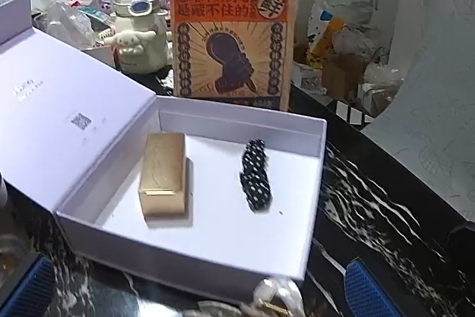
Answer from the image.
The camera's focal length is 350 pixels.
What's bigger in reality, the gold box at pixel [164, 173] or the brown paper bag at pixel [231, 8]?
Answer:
brown paper bag
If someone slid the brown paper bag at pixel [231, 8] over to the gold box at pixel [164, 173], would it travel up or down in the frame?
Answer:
down
